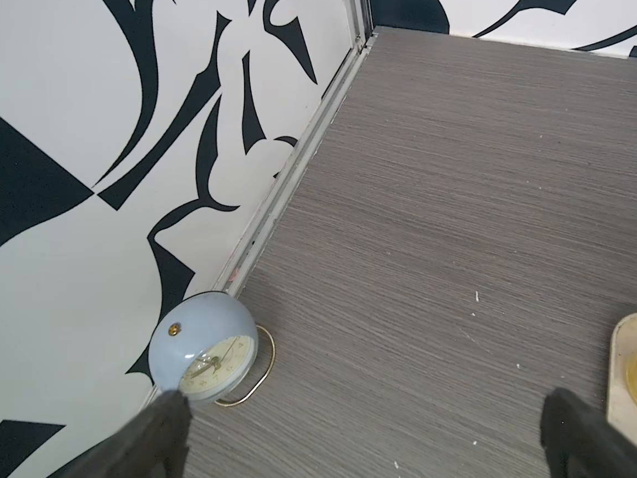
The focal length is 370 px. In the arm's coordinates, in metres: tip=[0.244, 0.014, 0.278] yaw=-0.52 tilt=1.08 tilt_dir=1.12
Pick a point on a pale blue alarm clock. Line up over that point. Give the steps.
Pale blue alarm clock: at (203, 341)
Where the gripper would land: (395, 461)
Error right in the image ≈ -0.144 m
Error up in the image ≈ 0.072 m
Image right, in the arm's axes = (cos(yaw), sin(yaw)) = (cos(-0.52), sin(-0.52)) = (0.868, -0.497)
Image up, in the arm's axes = (-sin(yaw), cos(yaw)) = (0.497, 0.868)
Move = error right × image right + error up × image up = -0.144 × (0.868, -0.497) + 0.072 × (0.497, 0.868) = (-0.089, 0.134) m
Target = tip + move = (0.244, 0.014) + (-0.089, 0.134) = (0.155, 0.148) m
Length of the move = √((-0.089)² + 0.134²) = 0.161 m
Already lined up (within 0.02 m)? 0.161 ≥ 0.02, so no
